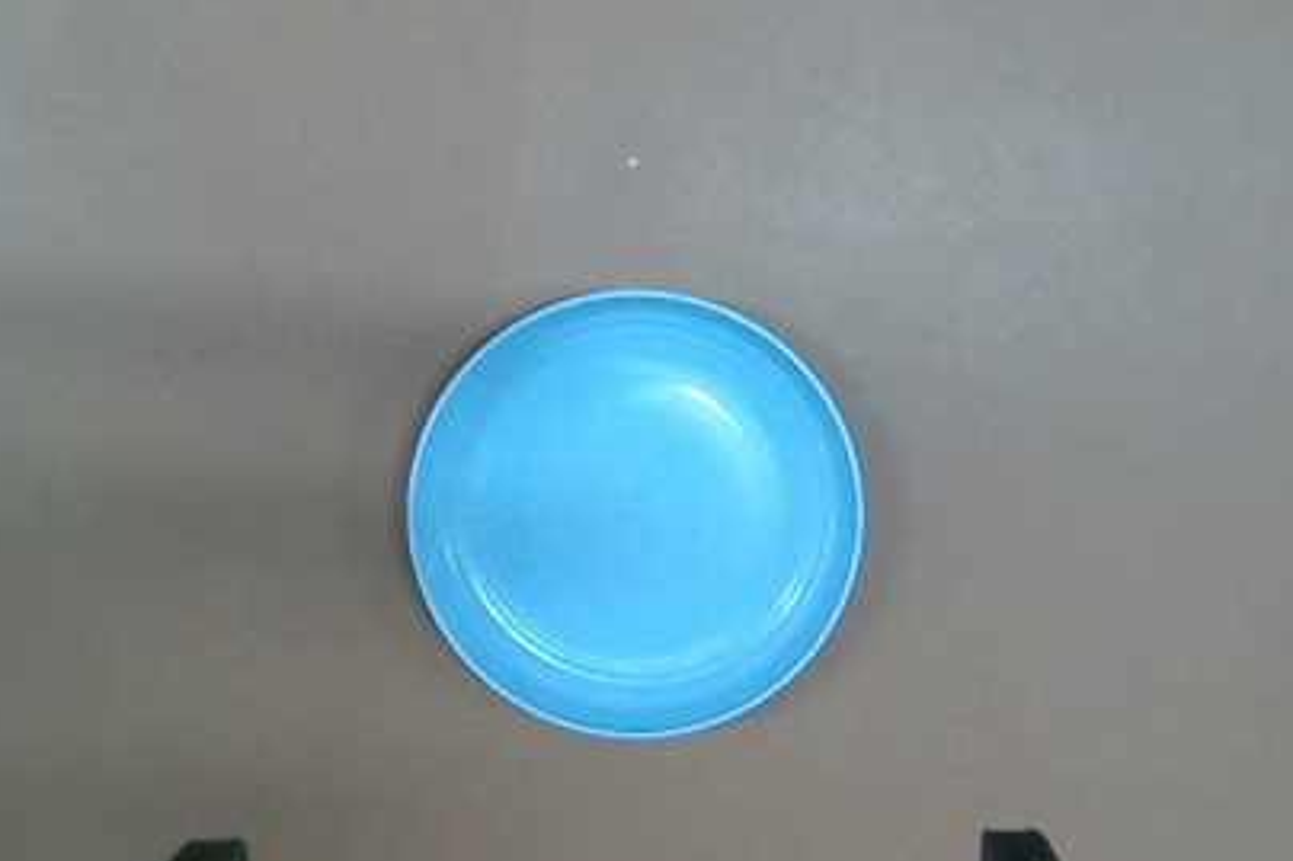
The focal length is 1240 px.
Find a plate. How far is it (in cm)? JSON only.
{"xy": [638, 478], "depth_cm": 55.0}
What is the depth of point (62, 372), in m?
0.552
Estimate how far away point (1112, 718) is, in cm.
57.4
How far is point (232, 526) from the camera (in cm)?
56.0
